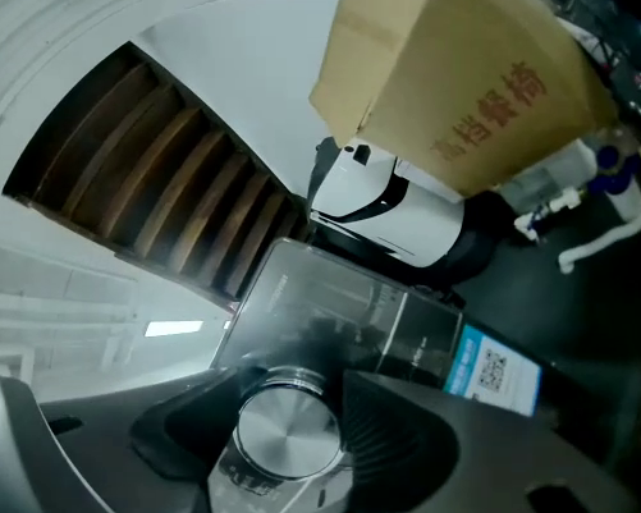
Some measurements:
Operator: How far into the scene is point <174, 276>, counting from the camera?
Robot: Somewhere near 113.6cm.
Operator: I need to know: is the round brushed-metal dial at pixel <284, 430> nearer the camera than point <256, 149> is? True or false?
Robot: True.
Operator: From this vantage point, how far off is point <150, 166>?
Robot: 92.2cm, roughly.
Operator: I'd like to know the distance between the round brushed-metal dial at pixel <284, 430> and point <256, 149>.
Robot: It's about 195.9cm.
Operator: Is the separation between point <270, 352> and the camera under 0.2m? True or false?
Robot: True.
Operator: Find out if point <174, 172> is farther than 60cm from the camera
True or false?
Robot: True.
